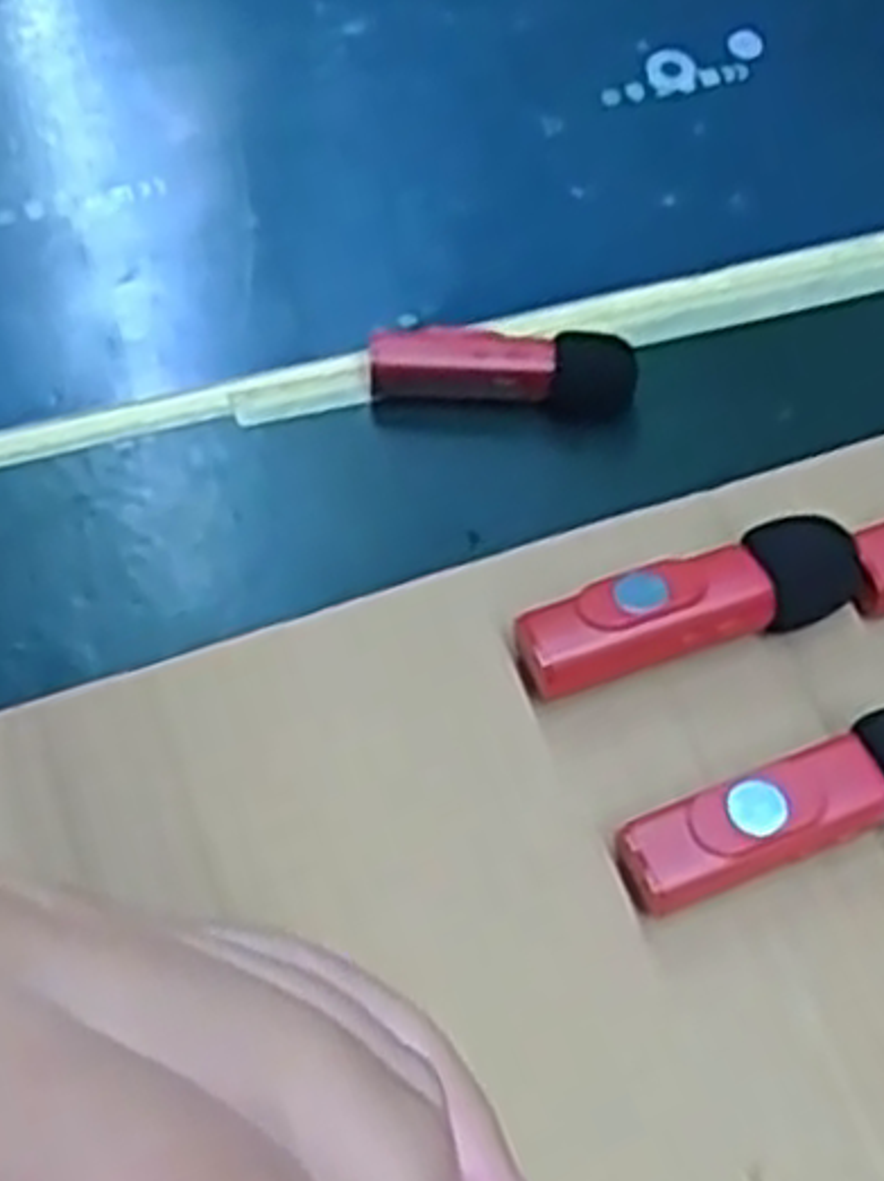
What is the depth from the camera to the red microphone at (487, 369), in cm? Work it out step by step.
Opposite edges: (369, 368), (637, 379)
Real span across the view ≈ 6.6 cm
Apparent span = √((637 − 369)² + (379 − 368)²) = 268 px
Focal length ≈ 1570 px
Depth = focal length × real span ÷ apparent span = 1570 × 6.6 ÷ 268 = 38.7 cm
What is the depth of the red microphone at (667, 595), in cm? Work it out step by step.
Opposite edges: (518, 664), (857, 551)
Real span across the view ≈ 6.5 cm
Apparent span = √((857 − 518)² + (664 − 551)²) = 357 px
Depth = focal length × real span ÷ apparent span = 1570 × 6.5 ÷ 357 = 28.6 cm
